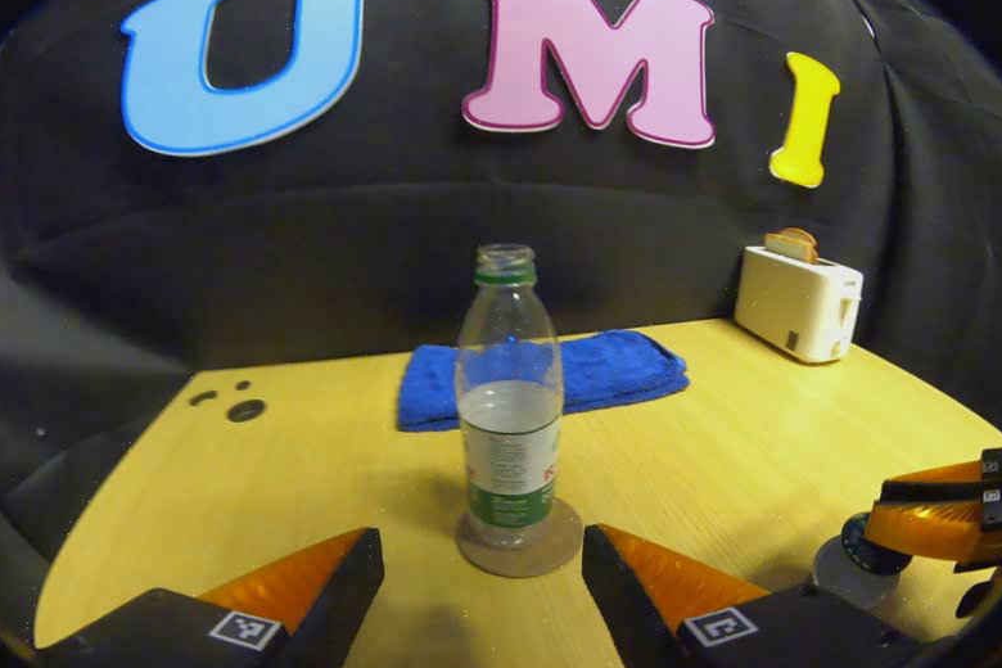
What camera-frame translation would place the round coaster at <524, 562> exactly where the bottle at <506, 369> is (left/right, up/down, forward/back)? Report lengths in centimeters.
Left: 2.0 centimeters / up: 16.3 centimeters / back: 4.9 centimeters.
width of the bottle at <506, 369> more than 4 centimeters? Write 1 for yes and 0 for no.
1
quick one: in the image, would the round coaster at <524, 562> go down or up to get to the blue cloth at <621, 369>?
Up.
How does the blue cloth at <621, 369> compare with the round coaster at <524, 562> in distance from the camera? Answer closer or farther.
Farther.
